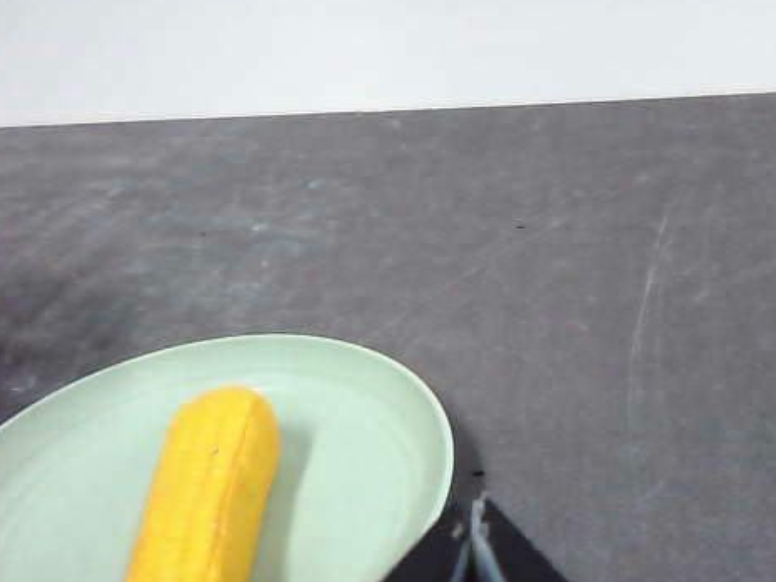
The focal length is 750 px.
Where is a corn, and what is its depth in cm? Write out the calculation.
Location: (186, 581)
Opposite edges: (144, 517), (256, 542)
Size in pixels = sqrt((256 - 144)**2 + (542 - 517)**2) = 115 px
Physical size ~ 3.8 cm
Depth = focal length * physical size / size in pixels = 750 * 3.8 / 115 = 24.8 cm
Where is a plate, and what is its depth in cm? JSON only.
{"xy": [34, 517], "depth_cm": 30.1}
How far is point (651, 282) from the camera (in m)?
0.43
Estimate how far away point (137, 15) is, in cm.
73.9
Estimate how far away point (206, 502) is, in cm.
25.3
